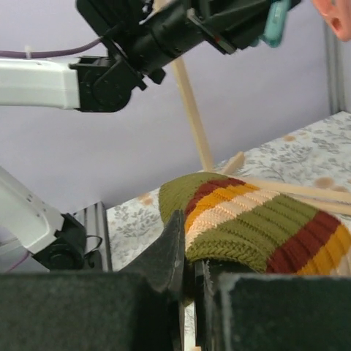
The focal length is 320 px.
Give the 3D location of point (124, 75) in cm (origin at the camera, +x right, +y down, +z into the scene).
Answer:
(-6.0, -12.0, 38.5)

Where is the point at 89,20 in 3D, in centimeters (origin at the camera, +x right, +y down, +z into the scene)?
(-9.8, -17.6, 36.7)

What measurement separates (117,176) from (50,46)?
13.37 inches

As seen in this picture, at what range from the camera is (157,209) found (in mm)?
745

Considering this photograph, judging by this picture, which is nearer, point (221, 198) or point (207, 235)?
point (207, 235)

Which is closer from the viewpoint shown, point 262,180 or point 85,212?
point 262,180

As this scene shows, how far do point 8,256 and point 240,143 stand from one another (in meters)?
0.66

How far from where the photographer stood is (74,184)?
2.712 ft

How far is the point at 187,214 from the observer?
4.77 inches

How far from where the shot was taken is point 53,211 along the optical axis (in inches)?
20.26

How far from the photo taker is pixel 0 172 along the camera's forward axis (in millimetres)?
458

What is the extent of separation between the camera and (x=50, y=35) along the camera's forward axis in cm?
67.2

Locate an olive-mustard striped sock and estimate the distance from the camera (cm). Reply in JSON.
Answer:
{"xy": [253, 223], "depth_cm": 10.6}

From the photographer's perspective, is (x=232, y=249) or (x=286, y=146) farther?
(x=286, y=146)

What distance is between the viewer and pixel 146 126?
80.7 centimetres

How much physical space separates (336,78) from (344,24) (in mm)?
658

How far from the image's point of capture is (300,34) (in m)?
0.80

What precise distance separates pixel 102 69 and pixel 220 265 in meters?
0.35
